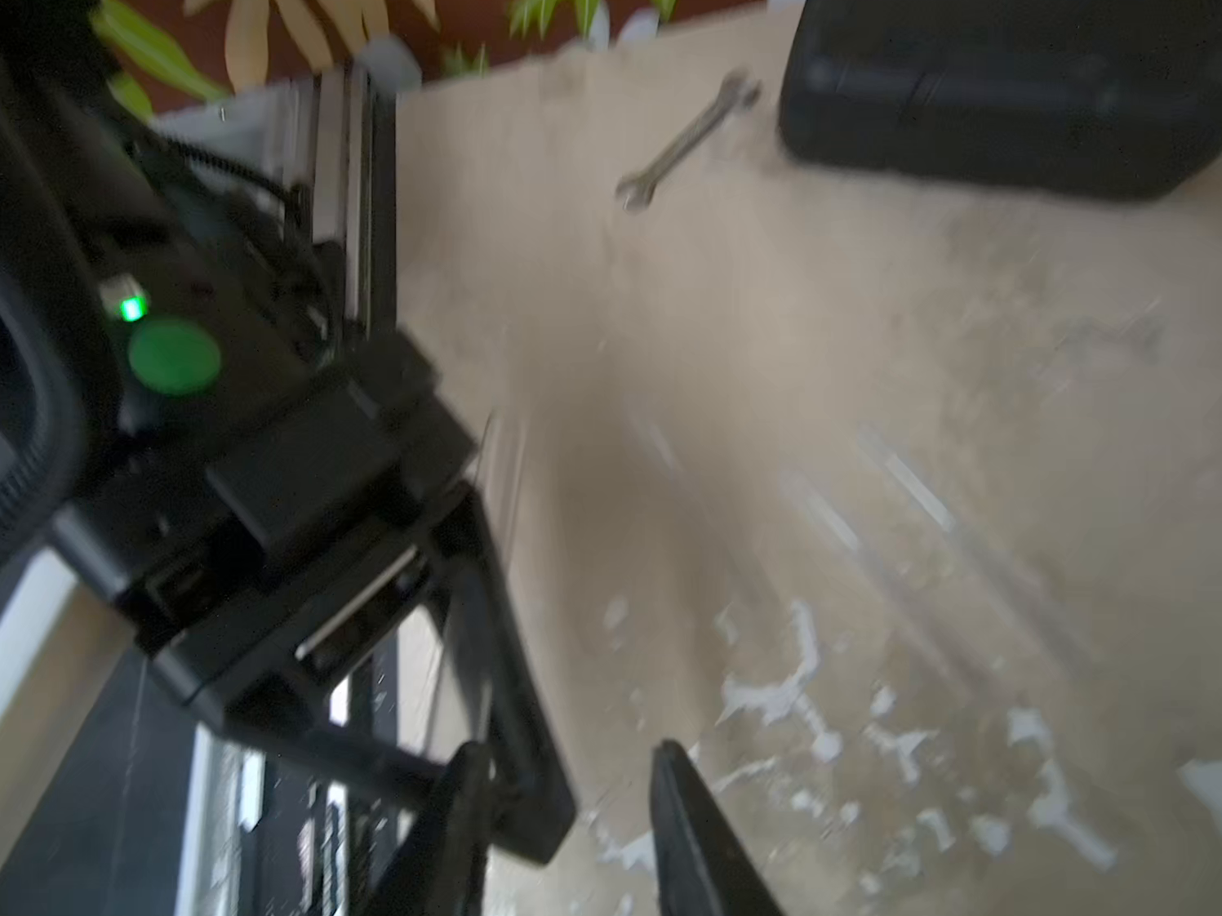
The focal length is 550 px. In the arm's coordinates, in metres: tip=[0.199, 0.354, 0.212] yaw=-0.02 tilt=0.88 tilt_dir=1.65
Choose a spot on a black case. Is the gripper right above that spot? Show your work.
Black case: at (1078, 85)
Spot straight below the gripper: (616, 738)
Error right in the picture ≈ 0.275 m
Error up in the picture ≈ 0.320 m
Picture right, in the arm's axes = (cos(yaw), sin(yaw)) = (cos(-0.02), sin(-0.02)) = (1.000, -0.020)
Picture up, in the arm's axes = (-sin(yaw), cos(yaw)) = (0.020, 1.000)
Move = error right × picture right + error up × picture up = 0.275 × (1.000, -0.020) + 0.320 × (0.020, 1.000) = (0.281, 0.315) m
New position = tip + move = (0.199, 0.354) + (0.281, 0.315) = (0.480, 0.669) m
Distance to move = √(0.281² + 0.315²) = 0.422 m
Lined up (within 0.02 m)? 0.422 ≥ 0.02, so no
